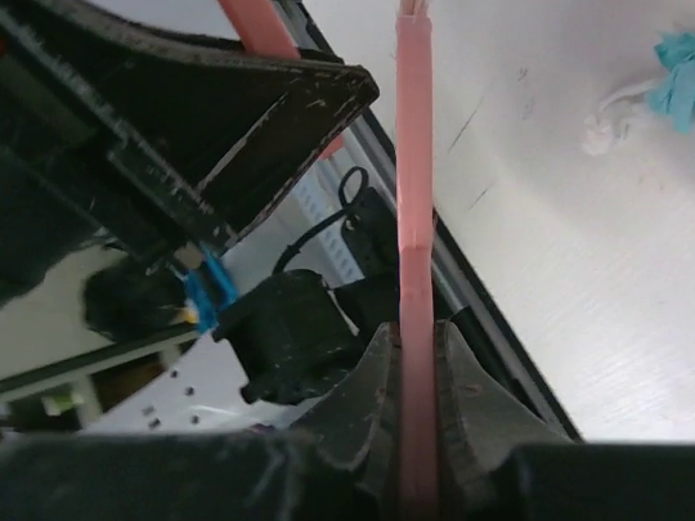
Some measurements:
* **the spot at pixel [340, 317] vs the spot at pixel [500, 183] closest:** spot at pixel [500, 183]
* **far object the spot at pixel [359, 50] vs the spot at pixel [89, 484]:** spot at pixel [359, 50]
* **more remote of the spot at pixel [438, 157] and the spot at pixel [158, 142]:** spot at pixel [438, 157]
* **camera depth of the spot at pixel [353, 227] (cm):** 47.5
